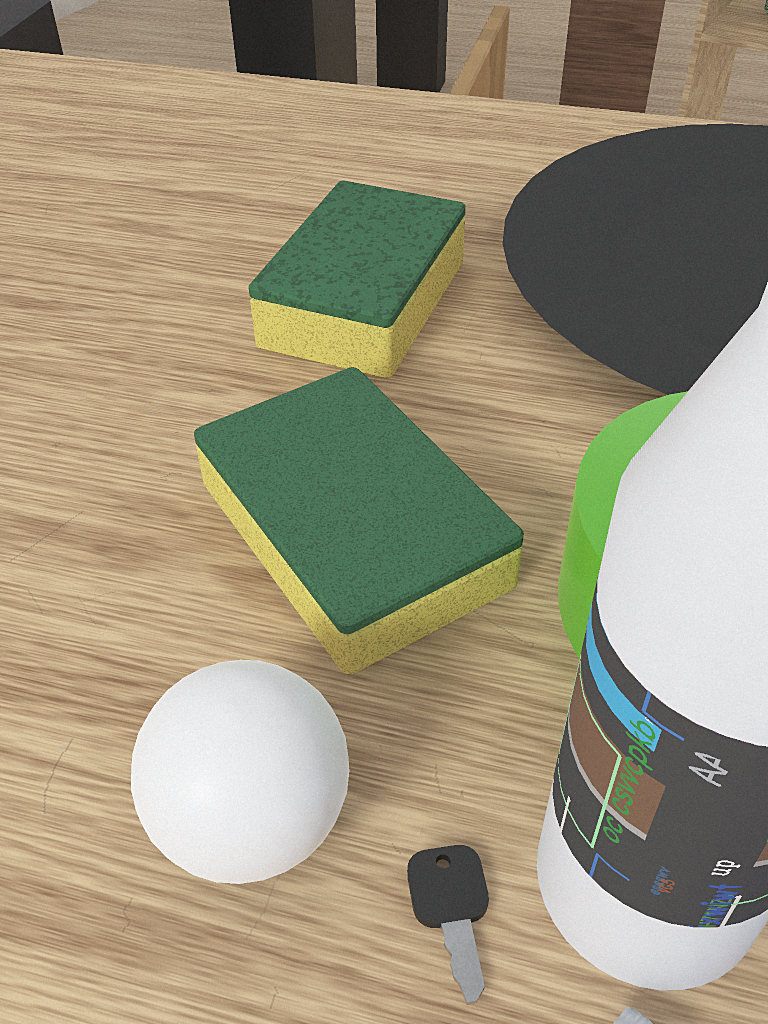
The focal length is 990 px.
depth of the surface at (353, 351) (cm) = 41.5
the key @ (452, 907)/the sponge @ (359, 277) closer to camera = key
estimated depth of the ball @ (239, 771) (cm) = 23.4
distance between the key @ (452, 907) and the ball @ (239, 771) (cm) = 7.2
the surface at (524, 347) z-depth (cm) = 43.6
